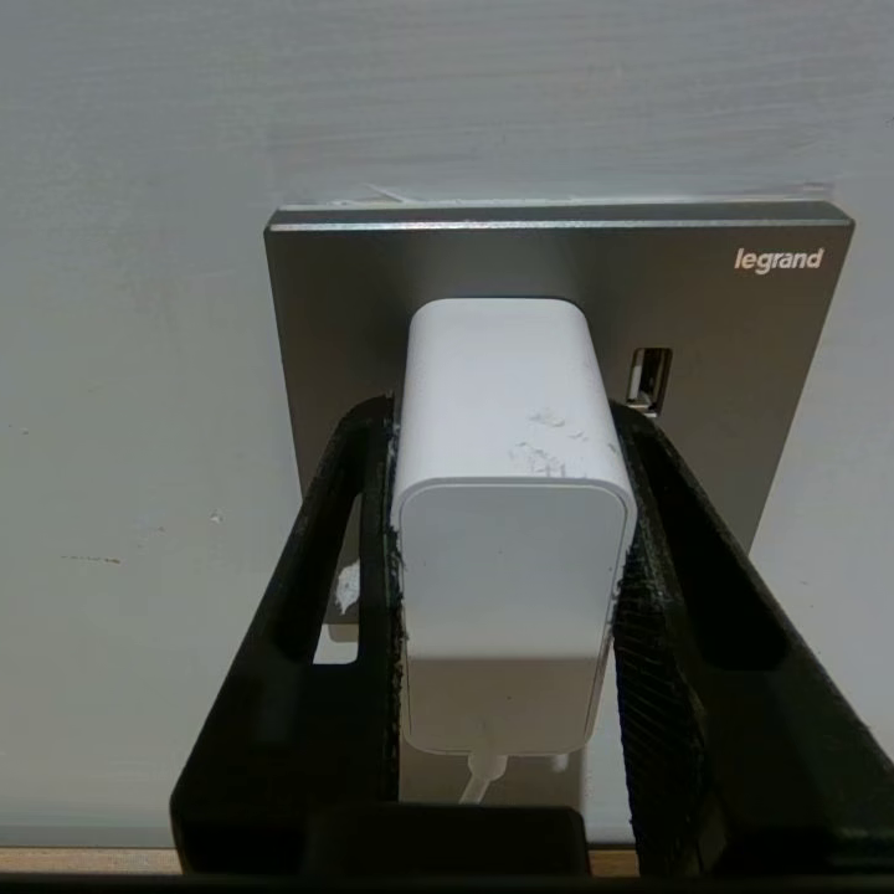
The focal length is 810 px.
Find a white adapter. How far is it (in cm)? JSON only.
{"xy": [510, 479], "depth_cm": 9.6}
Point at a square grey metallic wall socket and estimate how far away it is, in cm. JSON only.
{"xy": [699, 277], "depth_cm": 13.1}
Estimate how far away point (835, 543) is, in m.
0.181
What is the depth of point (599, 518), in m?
0.098
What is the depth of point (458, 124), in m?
0.128
